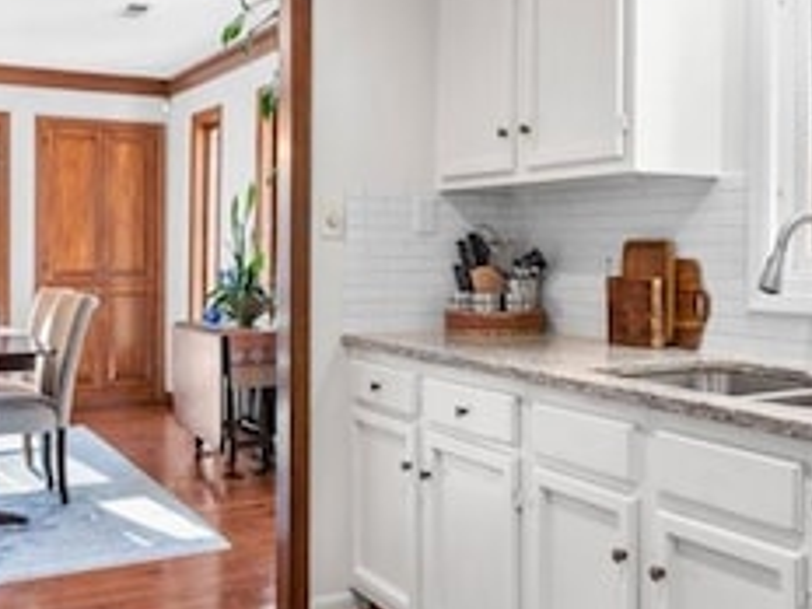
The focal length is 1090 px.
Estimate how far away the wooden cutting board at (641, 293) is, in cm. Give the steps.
Endpoints: (641, 237), (638, 348)
Real span ≈ 30.2 cm
Span in the image = √((641 - 638)² + (348 - 237)²) = 111 px
Distance = focal length · real span / span in the image = 1090 · 30.2 / 111 = 296.6 cm
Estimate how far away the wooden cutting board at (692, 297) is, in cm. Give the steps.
Endpoints: (692, 256), (692, 351)
Real span ≈ 25.2 cm
Span in the image = 351 - 256 = 95 px
Distance = focal length · real span / span in the image = 1090 · 25.2 / 95 = 289.1 cm
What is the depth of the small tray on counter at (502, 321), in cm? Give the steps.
Endpoints: (443, 322), (549, 325)
Real span ≈ 31.9 cm
Span in the image = √((549 - 443)² + (325 - 322)²) = 106 px
Distance = focal length · real span / span in the image = 1090 · 31.9 / 106 = 328.0 cm
